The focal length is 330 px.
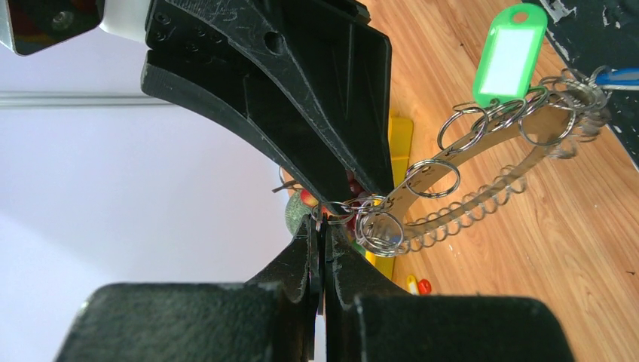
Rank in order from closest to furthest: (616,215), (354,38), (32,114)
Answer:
1. (354,38)
2. (616,215)
3. (32,114)

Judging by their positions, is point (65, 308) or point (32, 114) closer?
point (65, 308)

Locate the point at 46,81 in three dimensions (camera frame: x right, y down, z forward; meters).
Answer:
(-0.673, -0.248, 0.777)

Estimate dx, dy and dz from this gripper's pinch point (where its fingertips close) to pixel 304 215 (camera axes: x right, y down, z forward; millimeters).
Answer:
(-35, 35, 405)

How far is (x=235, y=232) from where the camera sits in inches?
33.16

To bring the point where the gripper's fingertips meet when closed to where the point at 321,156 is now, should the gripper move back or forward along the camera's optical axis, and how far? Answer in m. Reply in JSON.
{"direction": "forward", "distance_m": 0.021}

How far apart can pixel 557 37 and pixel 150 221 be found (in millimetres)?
830

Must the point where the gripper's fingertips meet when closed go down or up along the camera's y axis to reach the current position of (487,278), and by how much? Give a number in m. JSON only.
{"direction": "down", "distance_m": 0.091}

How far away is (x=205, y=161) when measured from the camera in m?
0.896

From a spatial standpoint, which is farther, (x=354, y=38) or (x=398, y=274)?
(x=398, y=274)

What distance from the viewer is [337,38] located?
0.477ft

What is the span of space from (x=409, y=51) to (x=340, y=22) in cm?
33.5

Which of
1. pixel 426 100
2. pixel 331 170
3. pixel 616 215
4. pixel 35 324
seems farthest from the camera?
pixel 35 324

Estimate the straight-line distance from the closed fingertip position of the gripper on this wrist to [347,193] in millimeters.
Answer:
25

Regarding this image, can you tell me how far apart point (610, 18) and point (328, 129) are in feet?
0.867

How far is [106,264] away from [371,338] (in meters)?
0.852

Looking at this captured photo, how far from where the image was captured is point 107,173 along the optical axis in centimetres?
79.1

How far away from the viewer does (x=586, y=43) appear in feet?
0.856

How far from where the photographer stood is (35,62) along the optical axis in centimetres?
72.7

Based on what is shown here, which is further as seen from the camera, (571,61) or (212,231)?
(212,231)

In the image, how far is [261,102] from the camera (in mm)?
164

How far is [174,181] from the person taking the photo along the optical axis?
2.764 ft

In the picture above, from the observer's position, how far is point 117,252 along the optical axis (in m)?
0.730

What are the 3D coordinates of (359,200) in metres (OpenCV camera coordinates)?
(0.016, 0.008, 0.155)

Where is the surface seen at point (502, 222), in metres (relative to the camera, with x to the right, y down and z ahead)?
(0.190, 0.042, 0.348)

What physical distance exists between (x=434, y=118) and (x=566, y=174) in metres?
0.167

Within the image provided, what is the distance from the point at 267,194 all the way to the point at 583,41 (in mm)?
770
